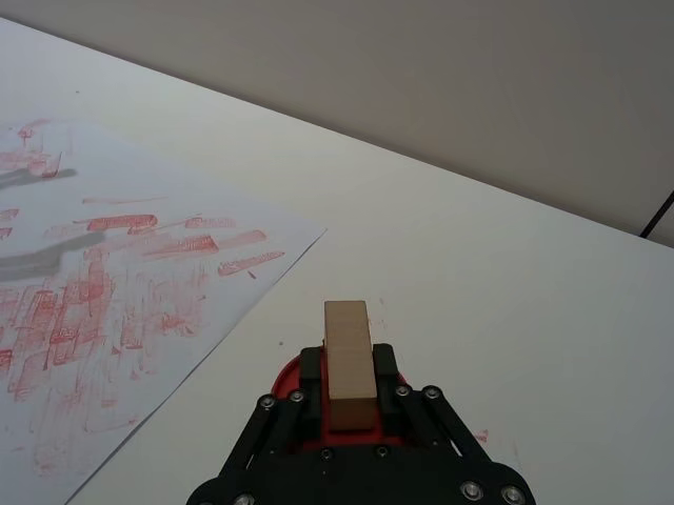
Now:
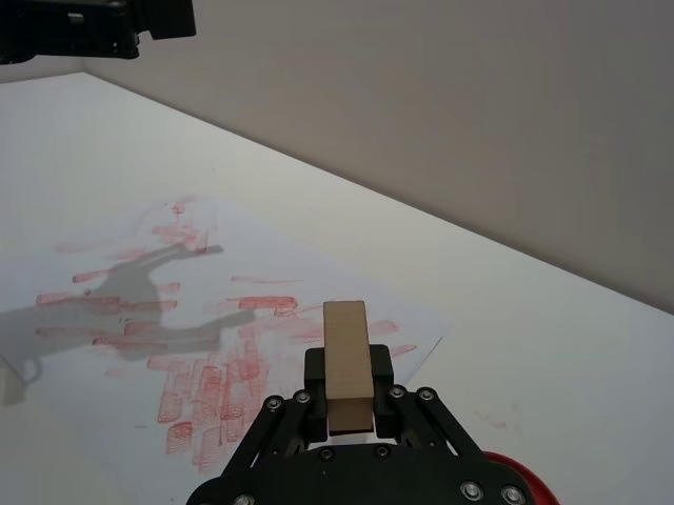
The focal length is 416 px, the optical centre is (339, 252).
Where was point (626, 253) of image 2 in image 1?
[510, 149]
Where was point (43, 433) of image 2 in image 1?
out of view
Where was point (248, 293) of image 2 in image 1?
[100, 214]
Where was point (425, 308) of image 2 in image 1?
[300, 216]
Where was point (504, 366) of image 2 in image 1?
[377, 265]
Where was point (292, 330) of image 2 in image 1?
[146, 248]
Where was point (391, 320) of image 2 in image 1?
[260, 230]
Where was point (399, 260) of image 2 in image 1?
[278, 171]
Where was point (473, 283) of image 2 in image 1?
[355, 189]
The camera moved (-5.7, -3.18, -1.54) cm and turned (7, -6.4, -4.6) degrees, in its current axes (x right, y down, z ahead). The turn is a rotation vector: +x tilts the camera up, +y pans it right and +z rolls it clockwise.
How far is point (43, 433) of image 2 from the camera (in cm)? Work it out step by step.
Same point in image 1: out of view, so can't triangulate
Depth ≈ 20.6 cm
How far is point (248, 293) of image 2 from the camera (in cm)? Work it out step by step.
Same point in image 1: (100, 214)
Lens distortion: small
Corrected for the turn = (100, 214) rotated by (-7, 6.4, 4.6) degrees = (161, 250)
Disparity in x = 161 - 248 = -87 px
Pixels from centre = 161 - 339 = -178 px
Depth = (focal length · move right - pixels from centre · move ahead) / disparity = (416 · (-5.7) - (-178) · (-1.54)) / (-87) = (-2371.2 - 274.12) / (-87) = -2645.32 / (-87) = 30.4 cm
